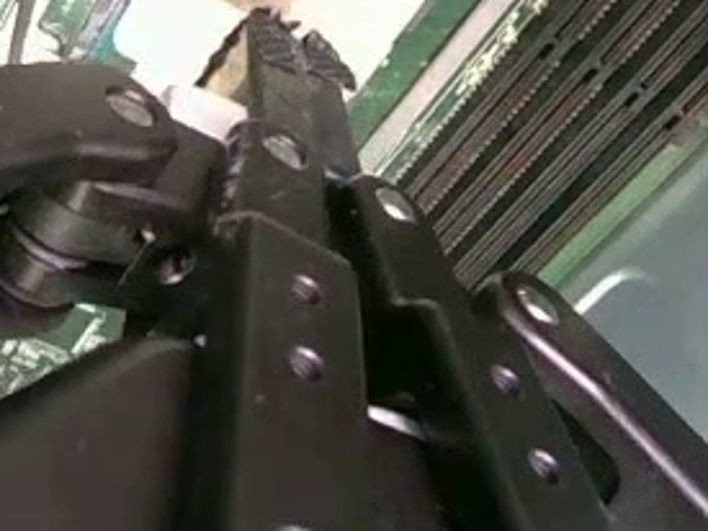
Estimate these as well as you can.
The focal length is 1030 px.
What's the depth to the point at (513, 496)?
~84 millimeters
What's the depth to the point at (523, 336)?
~118 millimeters
What's the depth to the point at (343, 130)?
~145 millimeters
What's the depth to the point at (184, 65)?
~174 millimeters
